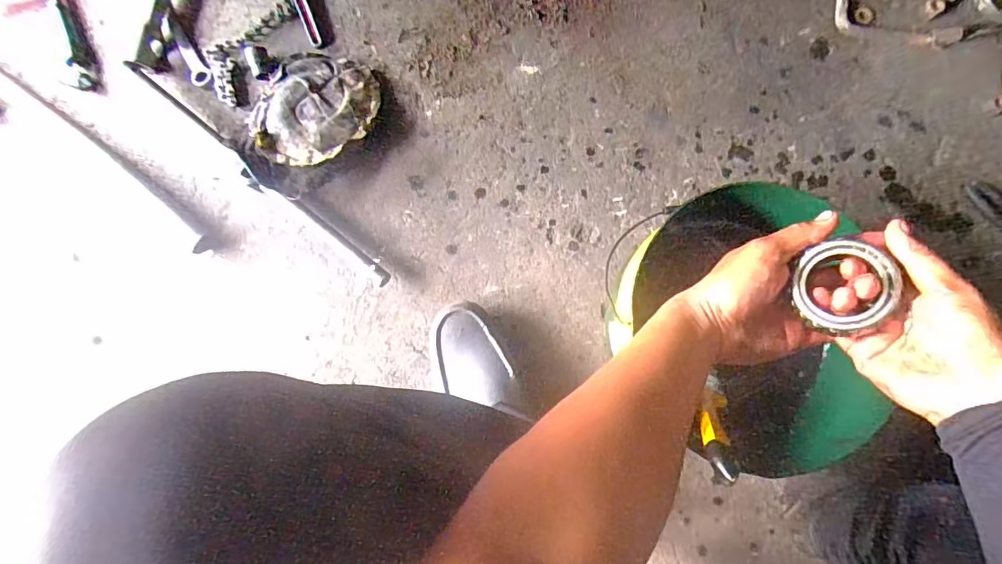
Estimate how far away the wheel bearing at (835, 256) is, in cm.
39.9
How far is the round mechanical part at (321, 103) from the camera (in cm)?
70.8
